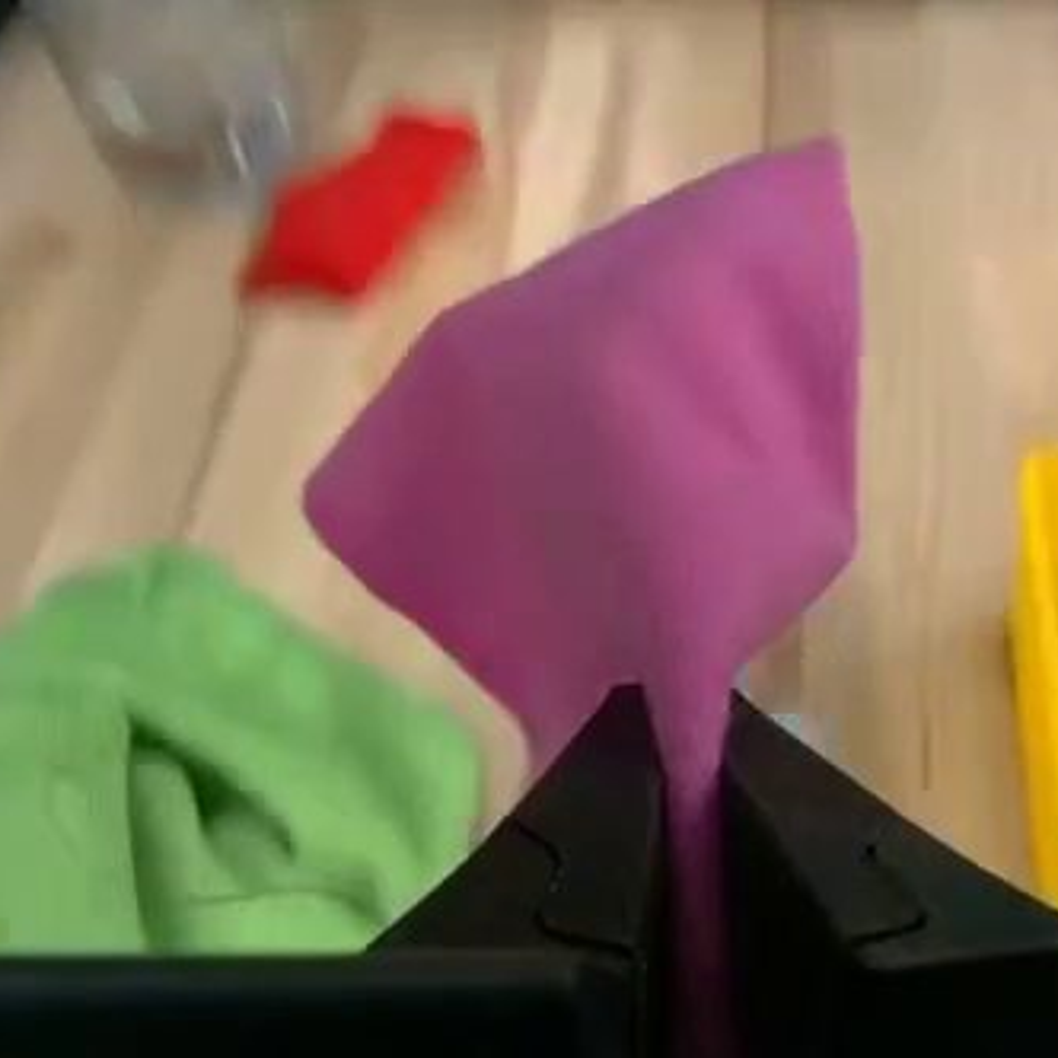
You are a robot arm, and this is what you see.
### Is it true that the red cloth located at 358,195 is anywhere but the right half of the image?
Yes

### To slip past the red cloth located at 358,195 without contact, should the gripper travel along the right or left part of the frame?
Right

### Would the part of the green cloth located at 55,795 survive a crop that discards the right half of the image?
Yes

